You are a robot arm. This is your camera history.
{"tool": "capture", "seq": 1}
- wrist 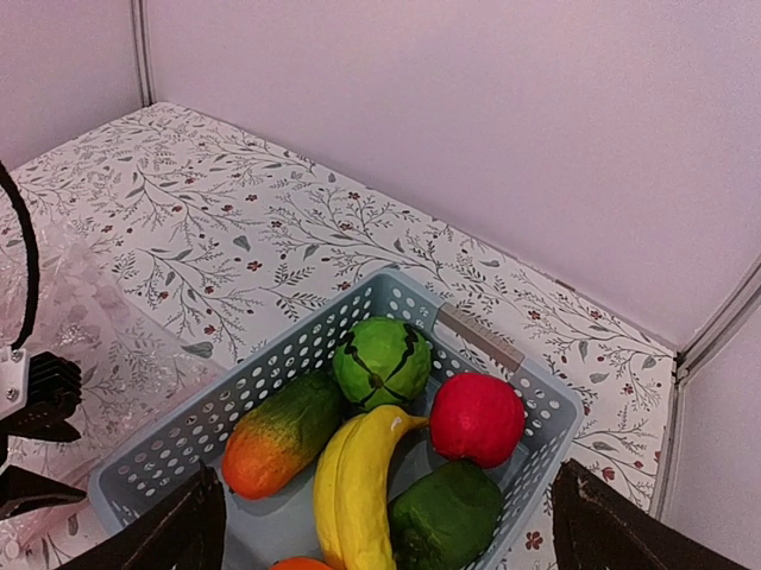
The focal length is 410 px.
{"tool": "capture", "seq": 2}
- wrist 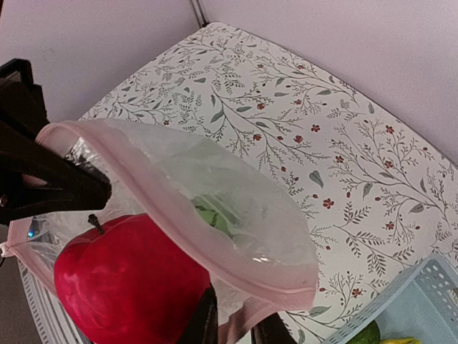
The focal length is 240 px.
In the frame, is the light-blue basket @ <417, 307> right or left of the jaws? right
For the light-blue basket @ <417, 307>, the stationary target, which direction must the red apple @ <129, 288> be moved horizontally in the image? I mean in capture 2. right
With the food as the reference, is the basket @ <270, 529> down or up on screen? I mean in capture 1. down
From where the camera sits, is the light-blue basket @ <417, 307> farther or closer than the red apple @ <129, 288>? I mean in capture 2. farther
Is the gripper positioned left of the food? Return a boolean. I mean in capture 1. false
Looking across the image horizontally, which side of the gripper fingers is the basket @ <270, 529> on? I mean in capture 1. left
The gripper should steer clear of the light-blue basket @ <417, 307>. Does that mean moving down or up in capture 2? up
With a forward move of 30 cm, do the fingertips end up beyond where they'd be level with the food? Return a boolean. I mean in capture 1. true
